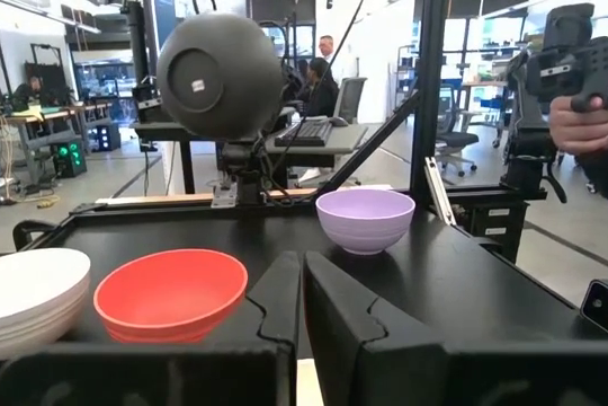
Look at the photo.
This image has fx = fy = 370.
Q1. Which side would I find the pale lavender bowl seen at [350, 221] on relative to my fingers, left or right?
A1. That's right.

Q2. At what distance from the camera does the pale lavender bowl appear? Roughly is fine.
A2. Around 52 centimeters.

